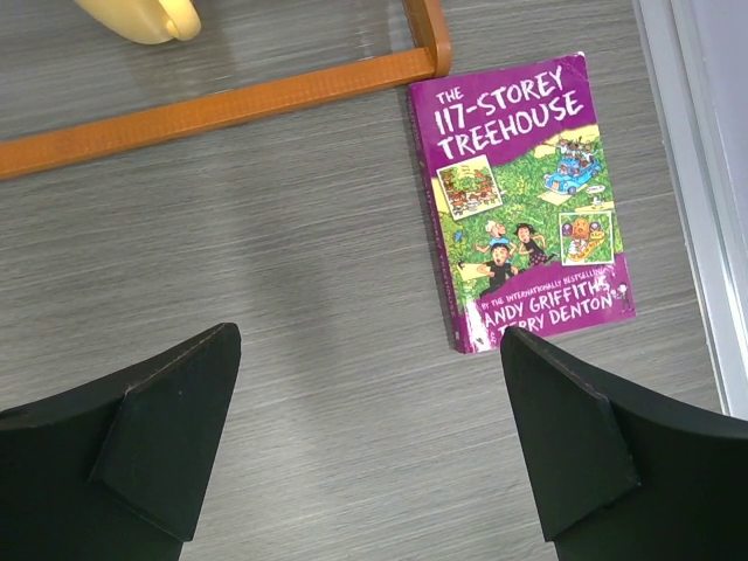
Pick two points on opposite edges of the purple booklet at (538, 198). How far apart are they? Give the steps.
Real span: about 13.1 cm
Opposite edges: (432, 220), (610, 184)
Span in the image = sqrt((610 - 432)^2 + (220 - 184)^2) = 182 px
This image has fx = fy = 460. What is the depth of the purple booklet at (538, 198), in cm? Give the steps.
Distance = focal length * real span / span in the image = 460 * 13.1 / 182 = 33.1 cm
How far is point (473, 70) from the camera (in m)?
0.351
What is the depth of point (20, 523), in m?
0.063
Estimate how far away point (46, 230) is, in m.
0.311
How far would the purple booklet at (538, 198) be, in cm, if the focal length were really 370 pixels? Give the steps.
Distance = focal length * real span / span in the image = 370 * 13.1 / 182 = 26.6 cm
